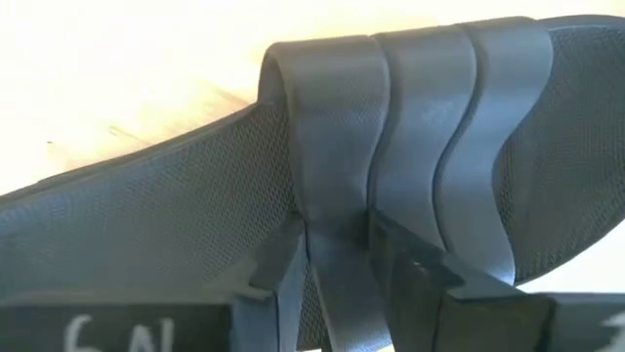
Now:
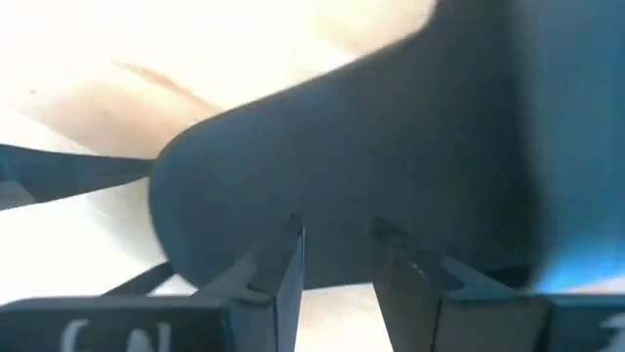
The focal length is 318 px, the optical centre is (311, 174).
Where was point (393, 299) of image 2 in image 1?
on the gripper
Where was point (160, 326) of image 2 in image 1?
on the gripper
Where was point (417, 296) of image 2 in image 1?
on the gripper
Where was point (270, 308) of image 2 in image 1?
on the gripper
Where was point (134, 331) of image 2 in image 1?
on the gripper
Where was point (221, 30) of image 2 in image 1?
out of view
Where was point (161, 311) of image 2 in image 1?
on the gripper
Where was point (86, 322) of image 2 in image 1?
on the gripper
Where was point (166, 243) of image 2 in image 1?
out of view
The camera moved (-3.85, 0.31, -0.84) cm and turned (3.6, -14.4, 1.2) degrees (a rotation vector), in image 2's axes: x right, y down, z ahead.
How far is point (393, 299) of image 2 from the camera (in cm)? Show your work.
In image 1: it moves with the camera, so can't triangulate
Depth ≈ 7.9 cm
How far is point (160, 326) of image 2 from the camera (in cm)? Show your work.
In image 1: it moves with the camera, so can't triangulate
Depth ≈ 3.6 cm
